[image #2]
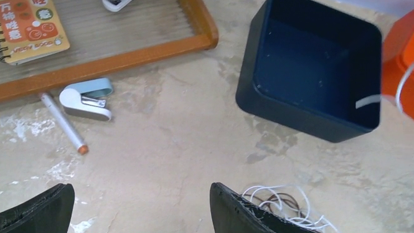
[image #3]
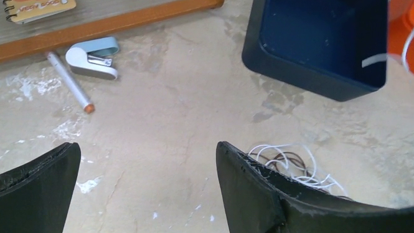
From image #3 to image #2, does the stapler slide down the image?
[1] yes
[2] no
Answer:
[1]
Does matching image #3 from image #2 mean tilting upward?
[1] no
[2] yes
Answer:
[1]
